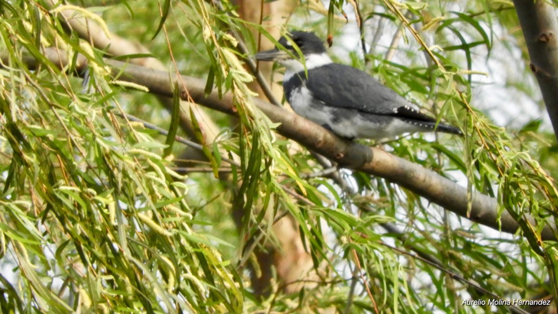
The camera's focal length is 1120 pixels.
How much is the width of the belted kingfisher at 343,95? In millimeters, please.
103 millimeters

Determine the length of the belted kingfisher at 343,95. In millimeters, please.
336 millimeters

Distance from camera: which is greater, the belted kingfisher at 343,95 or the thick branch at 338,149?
The belted kingfisher

